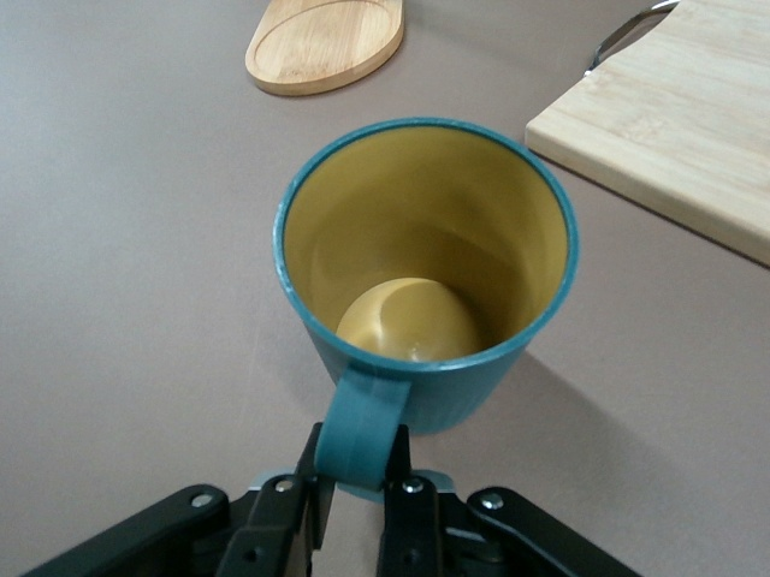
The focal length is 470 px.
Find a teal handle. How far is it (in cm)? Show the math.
Location: (365, 414)
Opposite edges: (344, 483), (375, 377)
Size in pixels = √((375 − 344)² + (483 − 377)²) = 110 px
True size ≈ 2.8 cm
Depth = focal length × true size ÷ size in pixels = 470 × 2.8 ÷ 110 = 12.0 cm
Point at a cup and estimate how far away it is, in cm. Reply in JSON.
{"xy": [426, 233], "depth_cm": 19.4}
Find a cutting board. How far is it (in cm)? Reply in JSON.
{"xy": [667, 125], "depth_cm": 24.6}
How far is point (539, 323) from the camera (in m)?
0.121
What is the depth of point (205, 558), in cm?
10.6
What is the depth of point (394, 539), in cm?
9.1
